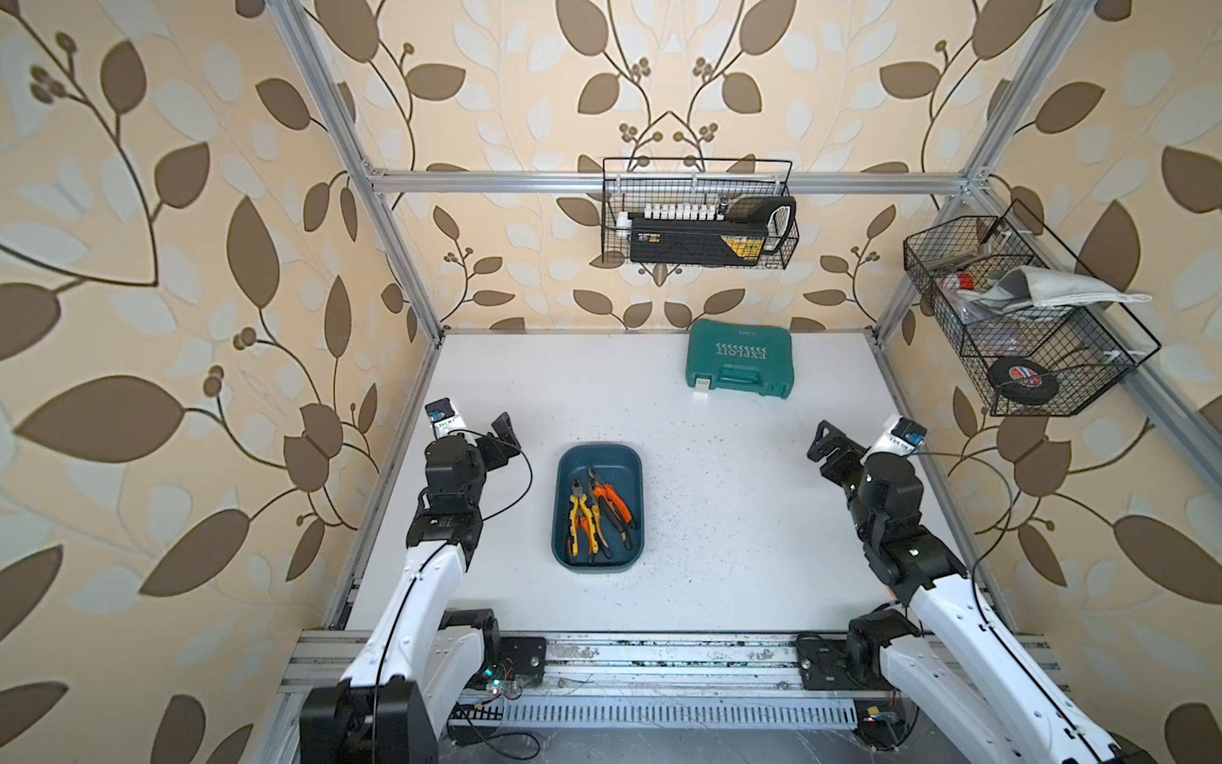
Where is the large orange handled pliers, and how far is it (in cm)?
(610, 500), 91.5 cm
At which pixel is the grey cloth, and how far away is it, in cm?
(1025, 287), 65.0 cm
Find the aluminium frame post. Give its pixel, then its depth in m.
(1062, 18), 0.722 m
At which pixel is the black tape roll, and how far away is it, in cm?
(1023, 381), 73.4 cm
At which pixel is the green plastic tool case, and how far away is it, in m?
(720, 354), 1.122 m
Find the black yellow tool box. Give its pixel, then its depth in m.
(738, 239), 0.853 m
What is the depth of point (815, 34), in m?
0.763
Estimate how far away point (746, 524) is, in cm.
90.7
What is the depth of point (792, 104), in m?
0.840
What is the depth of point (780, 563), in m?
0.865
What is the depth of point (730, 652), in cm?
76.8
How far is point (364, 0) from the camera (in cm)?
73.7
